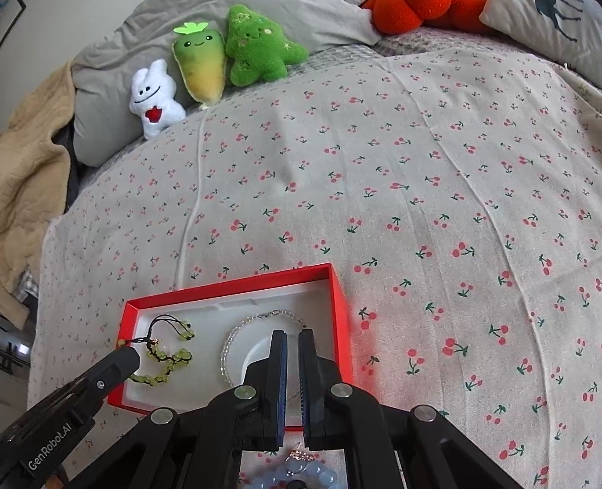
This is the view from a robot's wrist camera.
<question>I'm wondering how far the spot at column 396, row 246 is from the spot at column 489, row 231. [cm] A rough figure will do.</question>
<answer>About 8 cm.</answer>
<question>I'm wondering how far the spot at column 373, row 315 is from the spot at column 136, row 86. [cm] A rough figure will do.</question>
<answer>About 66 cm.</answer>
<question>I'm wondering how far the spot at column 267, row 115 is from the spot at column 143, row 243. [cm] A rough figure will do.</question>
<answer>About 24 cm.</answer>
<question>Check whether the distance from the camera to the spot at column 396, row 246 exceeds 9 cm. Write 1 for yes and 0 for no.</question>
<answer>1</answer>
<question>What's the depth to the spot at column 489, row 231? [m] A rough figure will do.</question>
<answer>About 0.18 m.</answer>
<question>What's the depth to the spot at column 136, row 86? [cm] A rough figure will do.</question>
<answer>About 46 cm.</answer>
